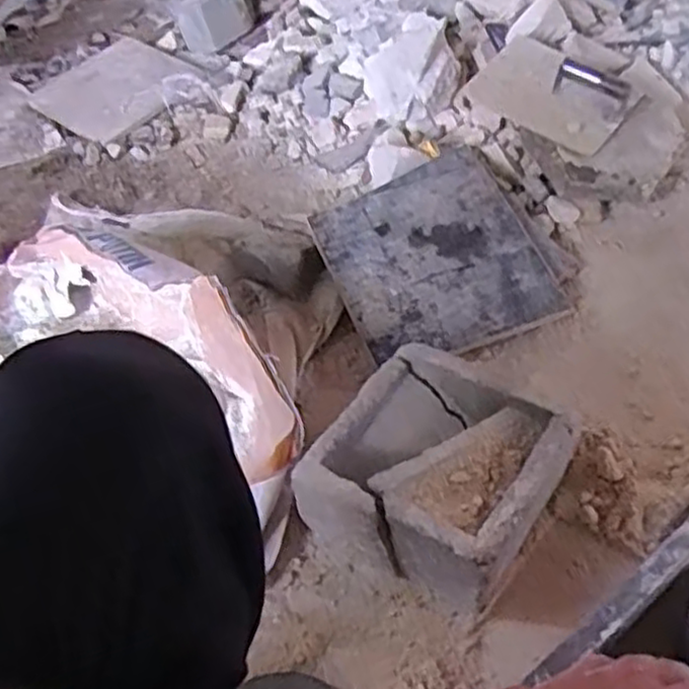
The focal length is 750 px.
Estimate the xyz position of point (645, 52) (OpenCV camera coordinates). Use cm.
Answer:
(47.1, -45.7, 117.0)

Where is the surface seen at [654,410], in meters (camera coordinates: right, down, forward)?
(0.334, 0.072, 0.807)

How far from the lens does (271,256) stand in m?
0.942

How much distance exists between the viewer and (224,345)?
2.570 feet

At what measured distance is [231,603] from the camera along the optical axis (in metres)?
0.307

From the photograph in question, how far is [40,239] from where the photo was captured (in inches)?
35.67

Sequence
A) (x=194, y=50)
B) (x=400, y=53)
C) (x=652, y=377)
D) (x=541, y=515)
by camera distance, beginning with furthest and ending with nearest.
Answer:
1. (x=194, y=50)
2. (x=400, y=53)
3. (x=652, y=377)
4. (x=541, y=515)

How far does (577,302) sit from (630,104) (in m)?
0.302

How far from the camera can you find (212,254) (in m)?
1.041

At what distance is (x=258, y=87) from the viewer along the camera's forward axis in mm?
1282

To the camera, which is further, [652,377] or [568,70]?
[568,70]

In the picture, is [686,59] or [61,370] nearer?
[61,370]

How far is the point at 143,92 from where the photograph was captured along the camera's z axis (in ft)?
4.358

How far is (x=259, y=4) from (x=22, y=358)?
1.263m

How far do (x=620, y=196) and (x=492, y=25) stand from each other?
388mm

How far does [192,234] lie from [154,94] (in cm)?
38.9

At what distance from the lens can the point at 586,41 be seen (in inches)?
45.03

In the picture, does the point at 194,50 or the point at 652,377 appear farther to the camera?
the point at 194,50

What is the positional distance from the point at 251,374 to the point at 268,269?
20.8cm

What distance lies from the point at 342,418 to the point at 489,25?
2.527 ft

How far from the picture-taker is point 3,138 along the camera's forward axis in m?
1.267

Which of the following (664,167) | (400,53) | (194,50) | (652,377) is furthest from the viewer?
(194,50)

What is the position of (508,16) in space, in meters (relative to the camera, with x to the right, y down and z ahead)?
(0.258, -0.518, 1.181)
